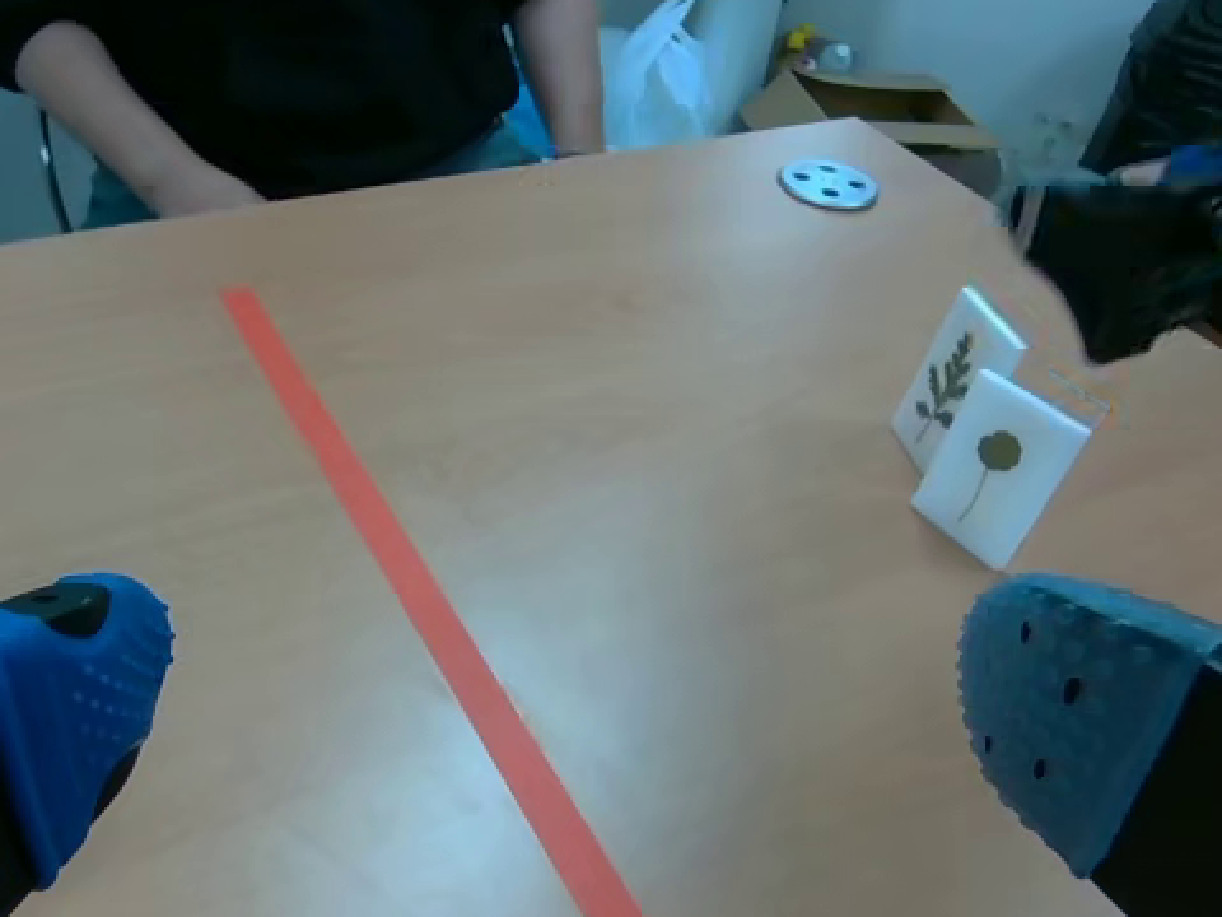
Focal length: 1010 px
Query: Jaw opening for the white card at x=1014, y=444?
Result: 5.5 centimetres.
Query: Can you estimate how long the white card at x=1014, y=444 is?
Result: 7.9 centimetres.
